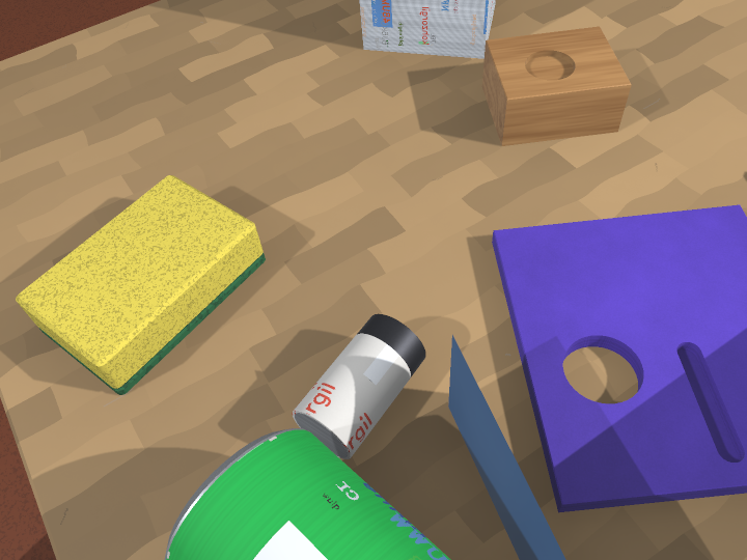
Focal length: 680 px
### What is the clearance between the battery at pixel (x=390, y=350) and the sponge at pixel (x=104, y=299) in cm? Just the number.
8.1

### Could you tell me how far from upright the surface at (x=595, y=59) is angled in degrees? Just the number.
90

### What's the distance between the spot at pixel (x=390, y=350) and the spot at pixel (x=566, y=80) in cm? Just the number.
21.0

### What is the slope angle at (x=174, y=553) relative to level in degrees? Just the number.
51

